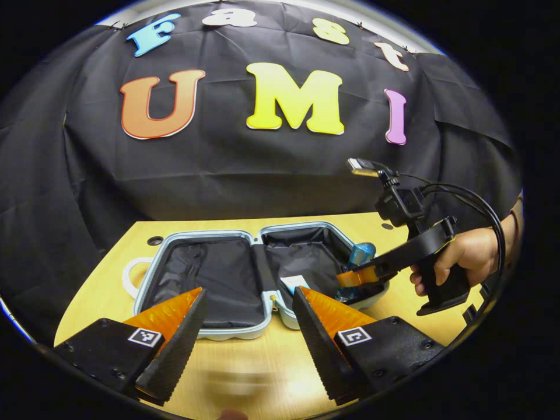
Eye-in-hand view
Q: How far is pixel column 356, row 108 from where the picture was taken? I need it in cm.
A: Depth: 54.7 cm.
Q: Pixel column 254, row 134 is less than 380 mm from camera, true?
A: no
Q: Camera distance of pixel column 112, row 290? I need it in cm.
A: Close to 24.0 cm.
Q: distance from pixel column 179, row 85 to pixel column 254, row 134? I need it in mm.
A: I'd say 326 mm.
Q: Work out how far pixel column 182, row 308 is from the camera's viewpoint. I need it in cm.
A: Somewhere near 9.4 cm.
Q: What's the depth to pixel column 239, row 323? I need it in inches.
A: About 8.8 in from the camera.
